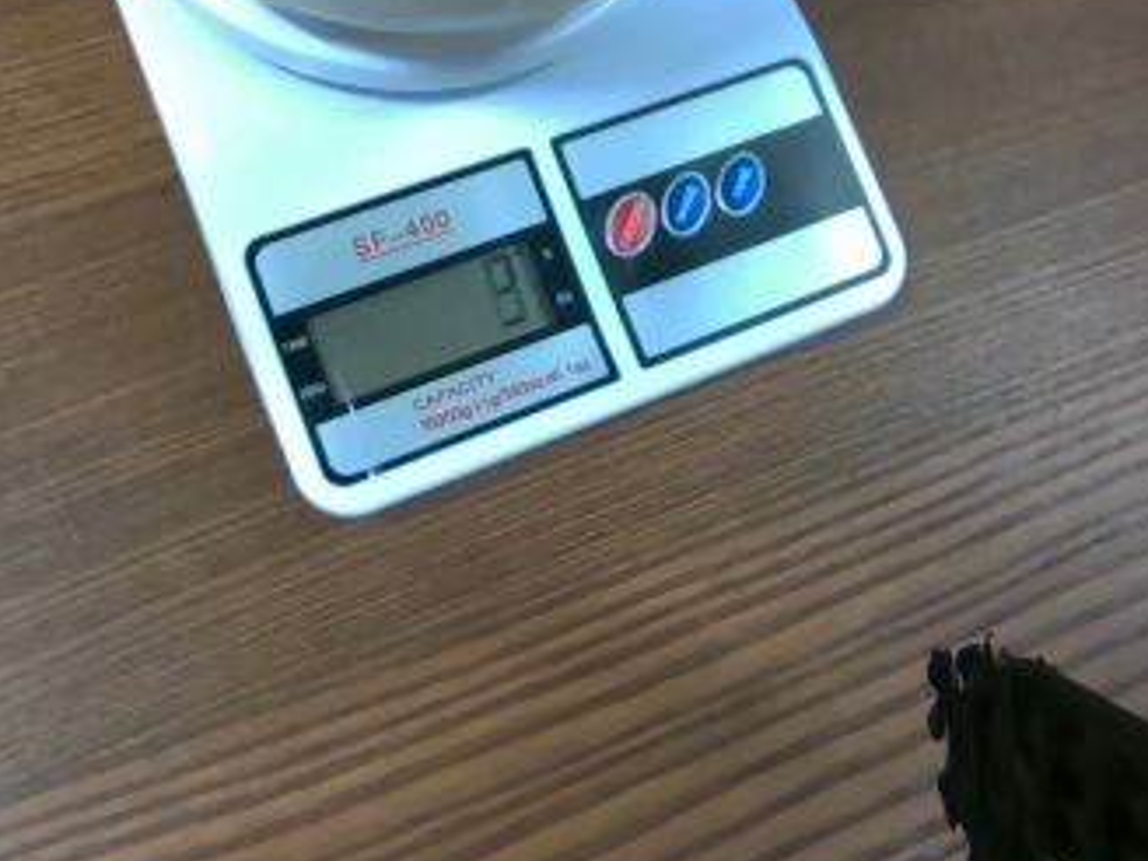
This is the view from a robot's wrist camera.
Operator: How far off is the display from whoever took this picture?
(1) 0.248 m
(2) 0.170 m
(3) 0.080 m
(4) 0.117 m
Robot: 1
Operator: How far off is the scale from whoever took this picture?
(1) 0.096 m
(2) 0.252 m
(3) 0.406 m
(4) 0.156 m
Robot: 2
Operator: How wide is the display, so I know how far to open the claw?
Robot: 0.020 m.
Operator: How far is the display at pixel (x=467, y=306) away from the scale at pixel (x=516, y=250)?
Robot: 0.017 m.
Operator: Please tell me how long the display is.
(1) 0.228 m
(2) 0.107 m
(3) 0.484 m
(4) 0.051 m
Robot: 4
